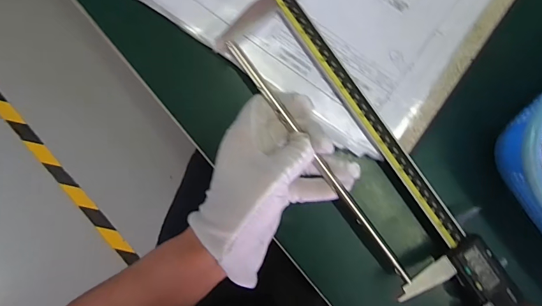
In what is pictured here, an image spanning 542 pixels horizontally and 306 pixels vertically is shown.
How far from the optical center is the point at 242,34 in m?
0.287

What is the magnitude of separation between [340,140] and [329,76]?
50mm

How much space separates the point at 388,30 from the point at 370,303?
0.220 m

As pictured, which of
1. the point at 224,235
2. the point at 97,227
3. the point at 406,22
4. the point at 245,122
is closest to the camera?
the point at 224,235

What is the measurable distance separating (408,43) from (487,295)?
0.645 ft

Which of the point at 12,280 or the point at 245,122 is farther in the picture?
the point at 12,280

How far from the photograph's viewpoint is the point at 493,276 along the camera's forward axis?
272mm

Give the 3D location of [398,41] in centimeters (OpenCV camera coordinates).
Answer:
(10.0, -8.8, 29.0)

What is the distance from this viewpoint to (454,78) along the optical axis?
29.4 centimetres

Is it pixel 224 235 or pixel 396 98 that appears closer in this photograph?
pixel 224 235

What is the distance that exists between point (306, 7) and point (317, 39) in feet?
0.088

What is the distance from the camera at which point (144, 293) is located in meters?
0.249

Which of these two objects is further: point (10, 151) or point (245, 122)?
point (10, 151)

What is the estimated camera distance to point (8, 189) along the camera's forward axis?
3.396ft

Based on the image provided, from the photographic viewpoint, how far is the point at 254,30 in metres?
0.289

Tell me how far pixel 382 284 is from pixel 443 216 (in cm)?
7.5

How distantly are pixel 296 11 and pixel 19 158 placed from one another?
3.412ft

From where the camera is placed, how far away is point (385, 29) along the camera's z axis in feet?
0.956

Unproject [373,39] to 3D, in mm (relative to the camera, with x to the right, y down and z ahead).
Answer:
(81, -89, 292)

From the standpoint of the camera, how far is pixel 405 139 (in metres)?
0.296

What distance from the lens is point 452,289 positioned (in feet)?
0.976

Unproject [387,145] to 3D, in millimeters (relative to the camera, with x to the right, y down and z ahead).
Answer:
(88, -5, 279)

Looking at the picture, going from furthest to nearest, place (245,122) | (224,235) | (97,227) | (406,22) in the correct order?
(97,227) > (406,22) > (245,122) > (224,235)
